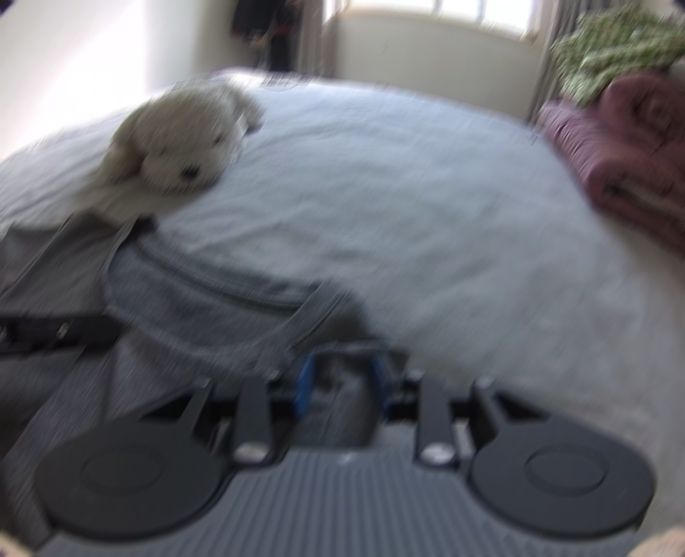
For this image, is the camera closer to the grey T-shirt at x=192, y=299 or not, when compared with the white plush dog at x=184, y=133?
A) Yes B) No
A) Yes
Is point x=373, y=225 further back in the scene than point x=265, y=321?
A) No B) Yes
B) Yes
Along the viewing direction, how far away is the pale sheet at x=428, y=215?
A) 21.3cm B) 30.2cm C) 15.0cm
B) 30.2cm
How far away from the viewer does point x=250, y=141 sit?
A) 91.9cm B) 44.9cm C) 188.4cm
B) 44.9cm
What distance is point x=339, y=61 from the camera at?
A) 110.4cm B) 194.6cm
B) 194.6cm
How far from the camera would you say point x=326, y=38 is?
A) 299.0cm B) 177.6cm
B) 177.6cm
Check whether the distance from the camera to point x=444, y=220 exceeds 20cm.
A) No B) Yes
B) Yes
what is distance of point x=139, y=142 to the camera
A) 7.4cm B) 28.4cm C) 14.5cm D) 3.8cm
B) 28.4cm
